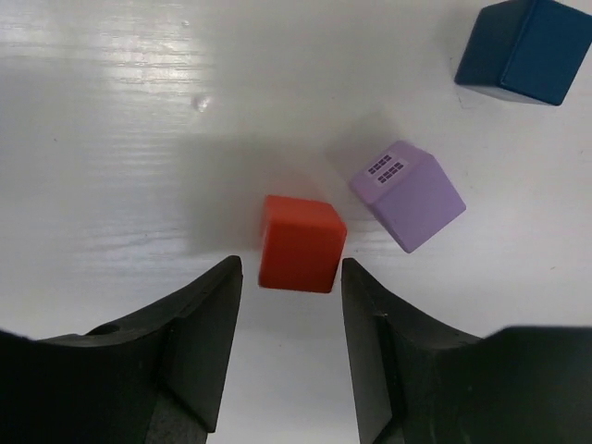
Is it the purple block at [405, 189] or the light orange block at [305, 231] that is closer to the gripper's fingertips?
the light orange block
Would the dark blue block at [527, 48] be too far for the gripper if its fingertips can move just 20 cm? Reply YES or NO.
NO
